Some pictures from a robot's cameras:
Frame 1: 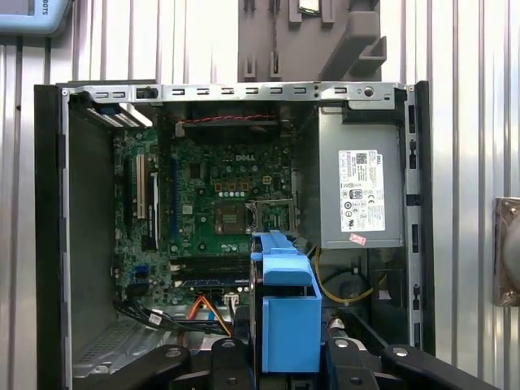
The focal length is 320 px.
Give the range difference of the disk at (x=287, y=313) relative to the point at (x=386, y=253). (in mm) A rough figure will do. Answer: Roughly -262 mm.
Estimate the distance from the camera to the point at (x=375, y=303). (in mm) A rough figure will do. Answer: 413 mm from the camera.
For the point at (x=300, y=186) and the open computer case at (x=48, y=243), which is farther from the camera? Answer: I'd go with the point at (x=300, y=186).
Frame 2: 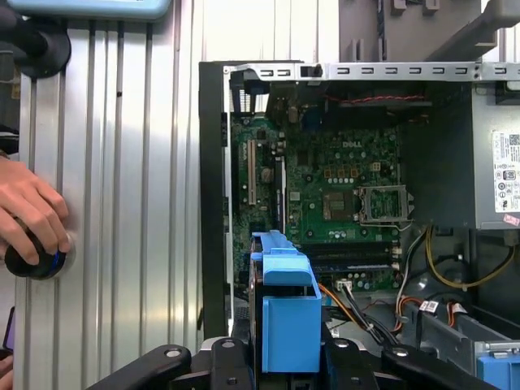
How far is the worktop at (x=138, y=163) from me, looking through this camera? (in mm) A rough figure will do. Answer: Somewhere near 455 mm.
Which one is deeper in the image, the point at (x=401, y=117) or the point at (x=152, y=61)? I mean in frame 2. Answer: Farther: the point at (x=152, y=61)
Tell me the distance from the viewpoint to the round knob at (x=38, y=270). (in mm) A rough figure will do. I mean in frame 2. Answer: 402 mm, roughly.
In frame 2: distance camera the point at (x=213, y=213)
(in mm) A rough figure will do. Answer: Close to 281 mm.
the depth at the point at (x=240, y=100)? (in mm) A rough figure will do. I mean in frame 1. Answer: About 294 mm from the camera.
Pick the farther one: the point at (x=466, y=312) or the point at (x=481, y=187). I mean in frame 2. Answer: The point at (x=466, y=312) is the more distant one.
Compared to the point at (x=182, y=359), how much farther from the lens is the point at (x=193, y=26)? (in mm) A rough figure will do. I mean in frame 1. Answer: Just about 366 mm.
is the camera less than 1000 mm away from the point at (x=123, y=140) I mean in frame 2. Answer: yes
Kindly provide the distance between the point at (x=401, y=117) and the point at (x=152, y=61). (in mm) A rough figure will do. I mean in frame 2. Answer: About 344 mm apart.
